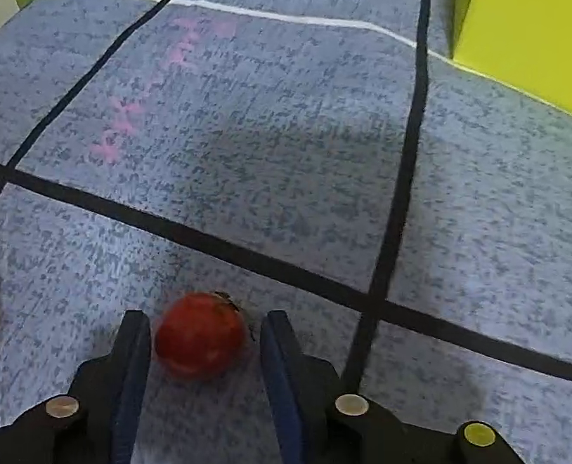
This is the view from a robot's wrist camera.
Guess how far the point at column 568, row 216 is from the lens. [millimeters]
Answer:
That's 167 millimeters.
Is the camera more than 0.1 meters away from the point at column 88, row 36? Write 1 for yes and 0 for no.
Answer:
1
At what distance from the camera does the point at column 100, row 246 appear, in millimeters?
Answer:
It's roughly 149 millimeters from the lens.
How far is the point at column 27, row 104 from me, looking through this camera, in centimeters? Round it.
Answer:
About 19 centimeters from the camera.
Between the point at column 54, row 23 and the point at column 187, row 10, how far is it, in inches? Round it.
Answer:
Best guess: 4 inches.
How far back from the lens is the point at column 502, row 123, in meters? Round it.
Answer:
0.19 meters from the camera.
